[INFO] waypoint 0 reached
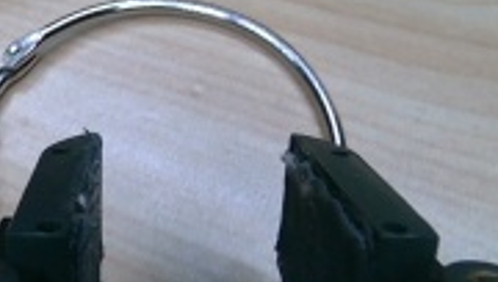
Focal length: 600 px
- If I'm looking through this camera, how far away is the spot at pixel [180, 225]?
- about 12.7 cm
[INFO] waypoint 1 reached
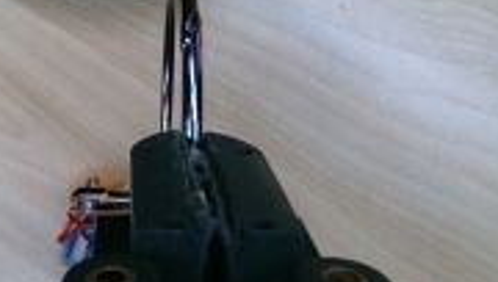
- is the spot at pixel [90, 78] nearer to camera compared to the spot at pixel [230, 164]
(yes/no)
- no
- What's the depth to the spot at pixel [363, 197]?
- about 27.2 cm
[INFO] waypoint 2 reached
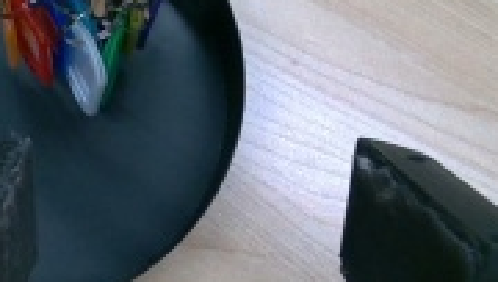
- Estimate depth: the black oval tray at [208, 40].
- about 23.2 cm
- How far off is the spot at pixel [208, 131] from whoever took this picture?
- about 22.7 cm
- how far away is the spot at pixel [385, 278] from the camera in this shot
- about 9.6 cm
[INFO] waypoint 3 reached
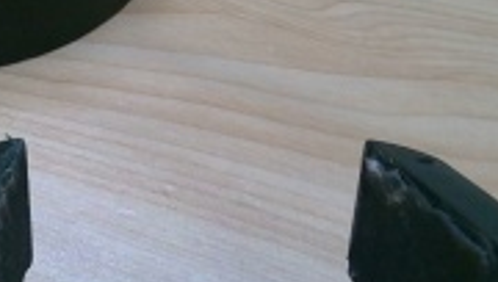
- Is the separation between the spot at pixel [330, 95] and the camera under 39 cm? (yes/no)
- yes
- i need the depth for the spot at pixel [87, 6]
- about 18.5 cm
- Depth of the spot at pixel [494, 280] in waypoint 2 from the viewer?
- about 7.6 cm
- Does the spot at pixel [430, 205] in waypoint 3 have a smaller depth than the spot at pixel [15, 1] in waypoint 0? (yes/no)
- yes
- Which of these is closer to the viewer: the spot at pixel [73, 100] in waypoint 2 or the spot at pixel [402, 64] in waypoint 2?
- the spot at pixel [73, 100] in waypoint 2
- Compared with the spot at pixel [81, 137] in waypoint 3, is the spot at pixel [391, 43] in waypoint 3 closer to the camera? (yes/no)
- no
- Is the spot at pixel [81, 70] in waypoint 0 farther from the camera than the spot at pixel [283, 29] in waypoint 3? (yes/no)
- no
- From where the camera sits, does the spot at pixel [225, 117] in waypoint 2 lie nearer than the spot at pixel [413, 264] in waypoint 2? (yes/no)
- no
